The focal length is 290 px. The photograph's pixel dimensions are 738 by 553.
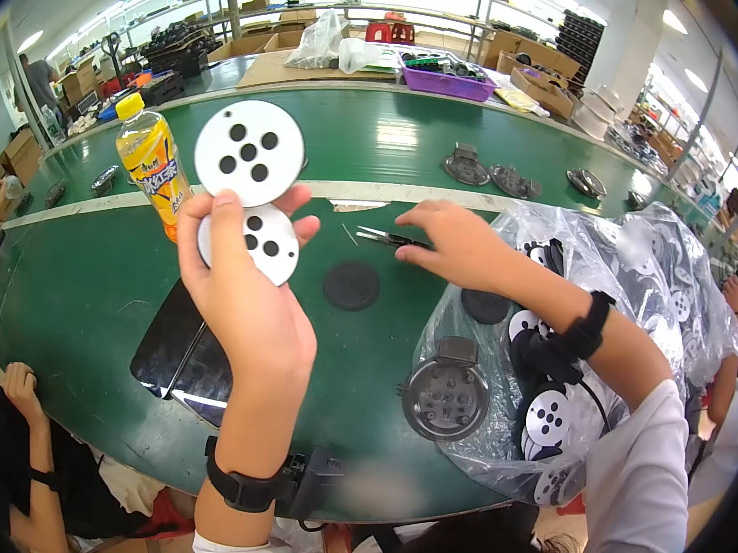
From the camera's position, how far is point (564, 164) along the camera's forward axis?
2.824ft

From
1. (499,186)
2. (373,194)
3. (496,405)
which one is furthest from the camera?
(499,186)

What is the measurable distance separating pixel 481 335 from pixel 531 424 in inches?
4.72

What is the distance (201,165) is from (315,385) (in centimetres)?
22.2

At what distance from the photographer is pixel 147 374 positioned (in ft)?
0.76

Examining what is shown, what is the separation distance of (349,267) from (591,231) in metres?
0.36

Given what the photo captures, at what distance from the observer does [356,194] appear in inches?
15.64

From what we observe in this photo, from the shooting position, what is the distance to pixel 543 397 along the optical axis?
24.6 cm

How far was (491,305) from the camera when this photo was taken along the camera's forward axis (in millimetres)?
320

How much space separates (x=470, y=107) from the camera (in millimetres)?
683

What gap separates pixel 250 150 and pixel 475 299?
0.28 metres

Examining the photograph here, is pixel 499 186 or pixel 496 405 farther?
pixel 499 186

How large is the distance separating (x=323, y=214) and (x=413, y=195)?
137 mm

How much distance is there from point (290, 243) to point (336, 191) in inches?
9.67

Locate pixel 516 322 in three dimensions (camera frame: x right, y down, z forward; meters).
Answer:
(0.178, 0.055, 0.307)

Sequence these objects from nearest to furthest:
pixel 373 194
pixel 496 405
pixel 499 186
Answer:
pixel 496 405 → pixel 373 194 → pixel 499 186

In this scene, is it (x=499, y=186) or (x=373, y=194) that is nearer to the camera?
(x=373, y=194)

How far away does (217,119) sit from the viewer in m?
0.12

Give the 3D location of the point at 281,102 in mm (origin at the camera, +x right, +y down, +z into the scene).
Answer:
(-315, -642, 866)

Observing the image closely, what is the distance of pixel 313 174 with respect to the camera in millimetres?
1483

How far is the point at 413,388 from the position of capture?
264 mm

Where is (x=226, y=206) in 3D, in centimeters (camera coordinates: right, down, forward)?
(-7.2, -3.6, 12.9)
